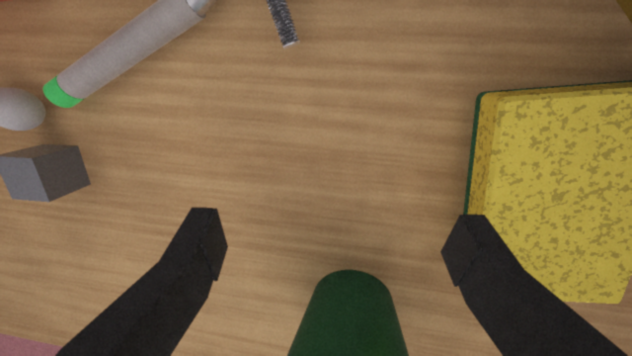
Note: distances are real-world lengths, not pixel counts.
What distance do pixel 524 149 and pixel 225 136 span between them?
0.535 ft

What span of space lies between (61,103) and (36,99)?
2.7 cm

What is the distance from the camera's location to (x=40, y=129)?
201 mm

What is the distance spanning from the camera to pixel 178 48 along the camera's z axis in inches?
6.43

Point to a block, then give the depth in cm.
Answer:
(43, 172), 18.0 cm

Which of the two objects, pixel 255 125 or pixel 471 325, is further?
pixel 471 325

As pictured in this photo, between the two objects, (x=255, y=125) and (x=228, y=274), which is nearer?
(x=255, y=125)

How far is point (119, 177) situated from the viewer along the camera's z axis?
205mm

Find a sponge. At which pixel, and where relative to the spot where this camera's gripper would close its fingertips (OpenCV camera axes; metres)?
[558,183], offset (0.104, -0.019, 0.017)

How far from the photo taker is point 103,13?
0.163 m

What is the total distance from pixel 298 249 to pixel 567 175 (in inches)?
6.23

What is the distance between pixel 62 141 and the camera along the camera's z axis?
0.662 ft

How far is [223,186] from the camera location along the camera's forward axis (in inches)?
7.61

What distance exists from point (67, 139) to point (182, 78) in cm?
10.8

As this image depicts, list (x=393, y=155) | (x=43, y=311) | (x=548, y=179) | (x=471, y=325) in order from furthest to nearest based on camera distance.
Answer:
1. (x=43, y=311)
2. (x=471, y=325)
3. (x=393, y=155)
4. (x=548, y=179)

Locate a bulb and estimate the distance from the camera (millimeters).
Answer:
(20, 110), 173 millimeters

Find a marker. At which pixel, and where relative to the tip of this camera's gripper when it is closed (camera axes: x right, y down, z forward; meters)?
(124, 48), offset (-0.113, -0.092, 0.040)

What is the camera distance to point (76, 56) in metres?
0.176

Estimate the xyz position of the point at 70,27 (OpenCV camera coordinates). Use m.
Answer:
(-0.150, -0.092, 0.169)

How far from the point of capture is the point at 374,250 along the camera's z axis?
0.192 meters

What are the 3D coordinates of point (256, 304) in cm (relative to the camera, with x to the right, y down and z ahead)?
(-5.0, 10.5, 23.0)
